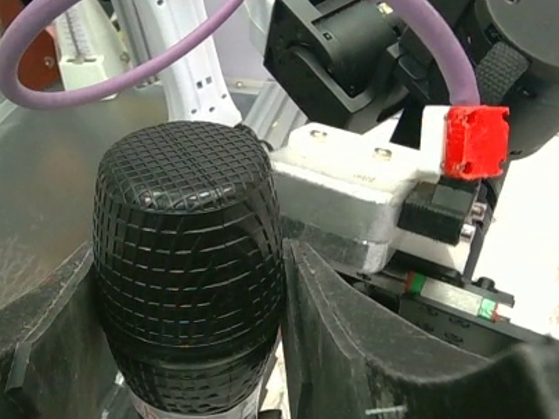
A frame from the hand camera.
the black microphone @ [188, 219] camera distance (m) ... 0.099
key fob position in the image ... key fob not found
